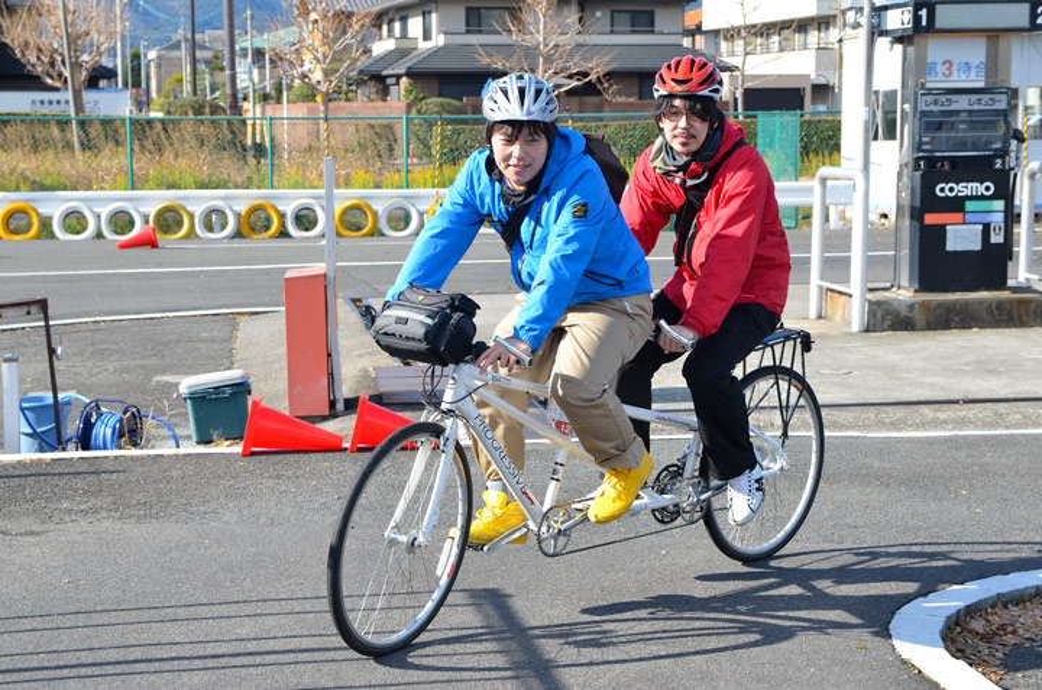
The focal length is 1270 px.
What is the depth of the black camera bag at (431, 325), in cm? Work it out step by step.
Opposite edges: (375, 317), (475, 334)
Physical span ≈ 32.6 cm
Apparent span = √((475 − 375)² + (334 − 317)²) = 101 px
Distance from the camera = focal length × physical span / apparent span = 1270 × 32.6 / 101 = 409.9 cm
